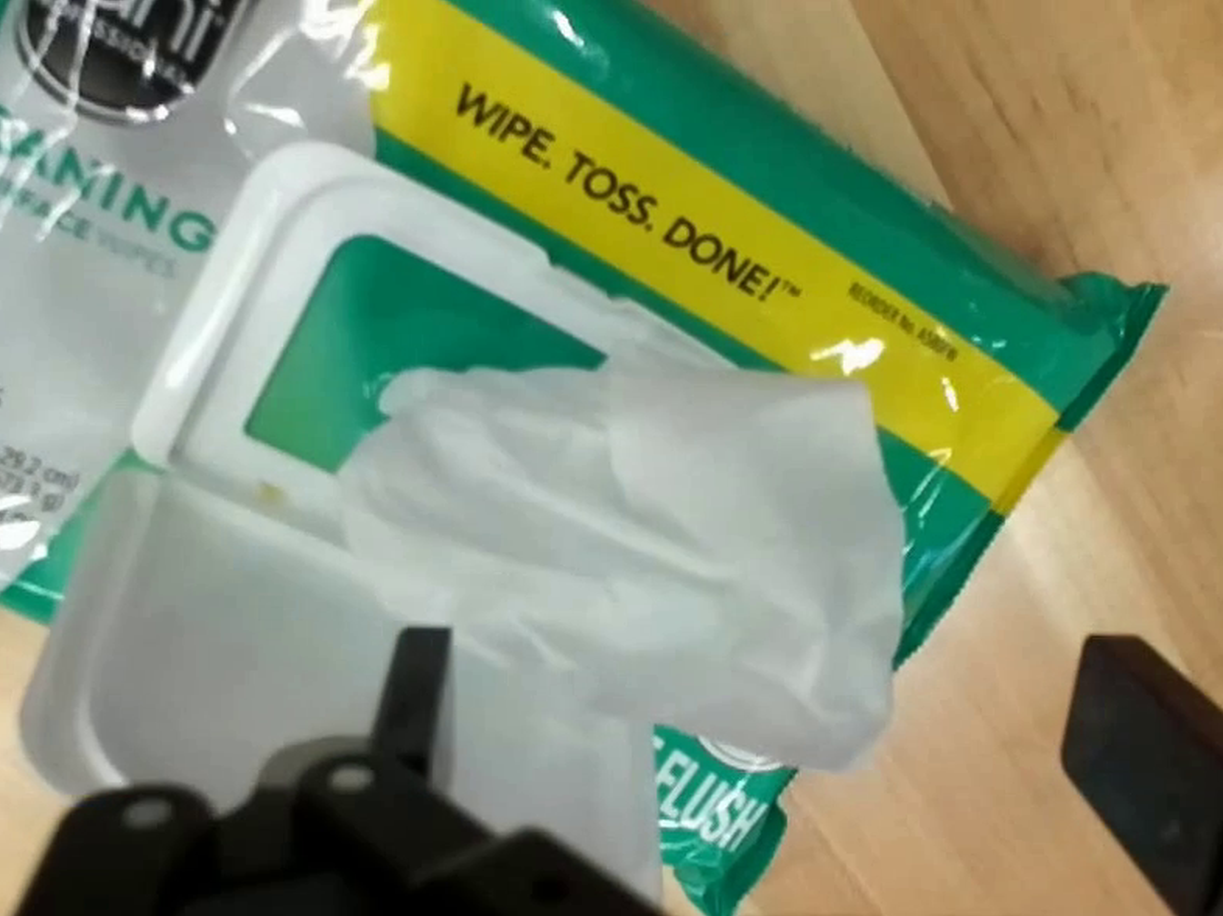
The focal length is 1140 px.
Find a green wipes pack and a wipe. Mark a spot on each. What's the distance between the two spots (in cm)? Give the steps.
Green wipes pack: pixel (83, 120), depth ~ 17.2 cm
Wipe: pixel (637, 517), depth ~ 17.4 cm
Difference across the image ~ 10.2 cm
Depth difference = 17.4 - 17.2 = 0.2 cm
Total distance = sqrt(difference across the image**2 + depth difference**2) = sqrt(10.2**2 + 0.2**2) = 10.2 cm
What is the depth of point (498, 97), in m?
0.18
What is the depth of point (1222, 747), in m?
0.13
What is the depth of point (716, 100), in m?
0.19
